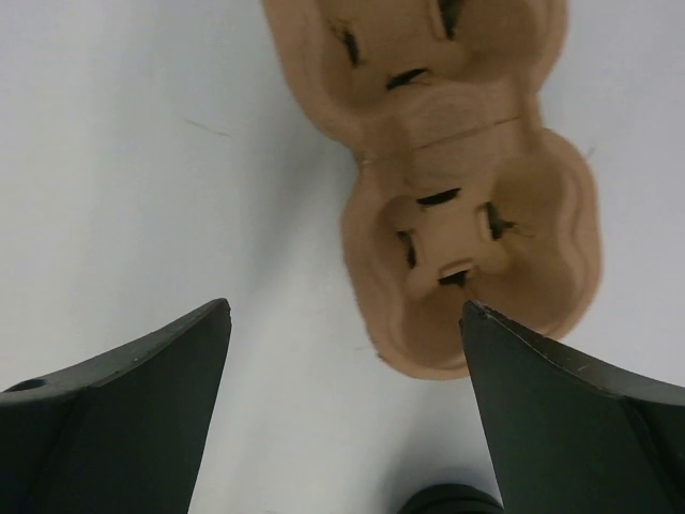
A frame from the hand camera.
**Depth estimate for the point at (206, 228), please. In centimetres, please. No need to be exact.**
Close to 23 centimetres.

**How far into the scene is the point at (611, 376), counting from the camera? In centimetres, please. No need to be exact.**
Approximately 8 centimetres.

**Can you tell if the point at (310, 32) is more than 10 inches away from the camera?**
No.

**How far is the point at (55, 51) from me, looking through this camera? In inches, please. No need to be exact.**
8 inches or so.

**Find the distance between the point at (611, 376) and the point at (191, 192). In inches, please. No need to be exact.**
About 8 inches.

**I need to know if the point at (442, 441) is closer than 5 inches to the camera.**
No.

